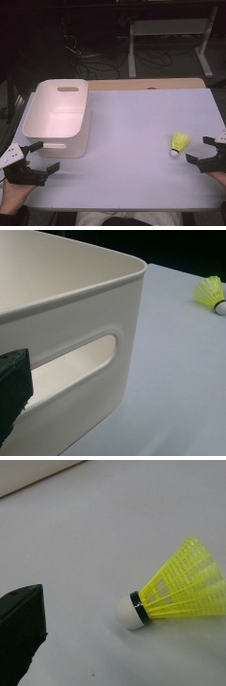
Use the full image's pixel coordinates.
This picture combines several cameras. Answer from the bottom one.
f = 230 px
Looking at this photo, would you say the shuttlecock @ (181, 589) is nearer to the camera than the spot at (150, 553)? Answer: Yes.
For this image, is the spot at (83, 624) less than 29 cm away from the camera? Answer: Yes.
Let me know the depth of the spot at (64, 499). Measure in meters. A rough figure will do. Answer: Somewhere near 0.34 m.
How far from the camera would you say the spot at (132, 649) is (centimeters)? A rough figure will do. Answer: Somewhere near 17 cm.
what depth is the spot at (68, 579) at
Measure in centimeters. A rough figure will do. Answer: It's roughly 23 cm from the lens.
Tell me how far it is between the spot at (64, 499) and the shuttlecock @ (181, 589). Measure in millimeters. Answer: That's roughly 257 mm.
